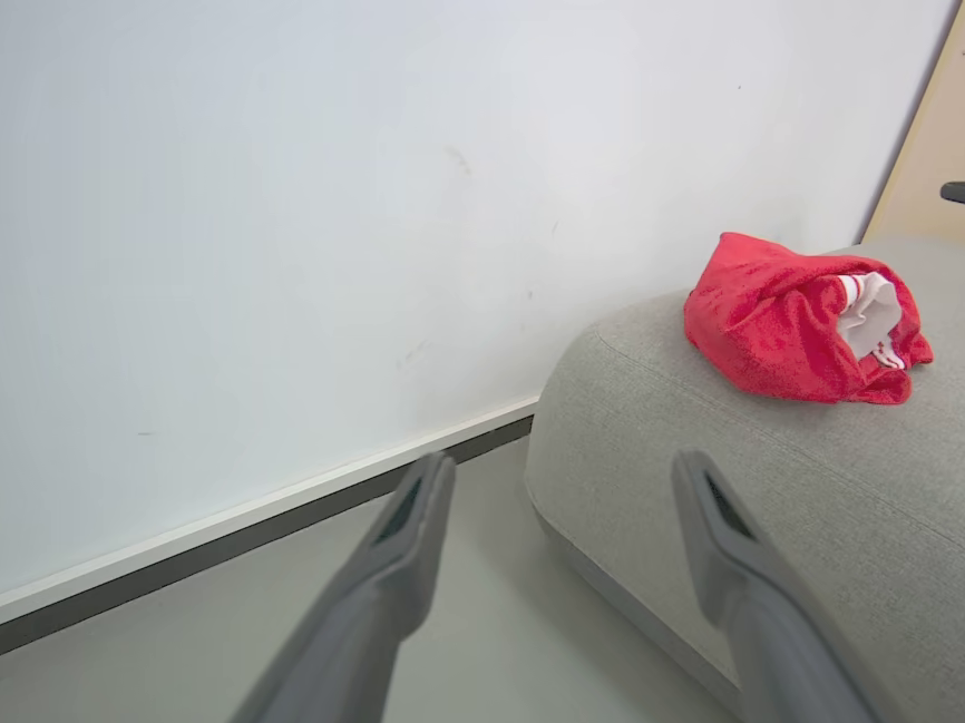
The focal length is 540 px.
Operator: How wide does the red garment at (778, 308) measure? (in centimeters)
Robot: Somewhere near 11.4 cm.
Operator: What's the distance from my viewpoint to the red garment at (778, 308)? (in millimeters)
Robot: Roughly 425 mm.
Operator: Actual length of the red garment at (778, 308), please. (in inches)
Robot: close to 8.6 in
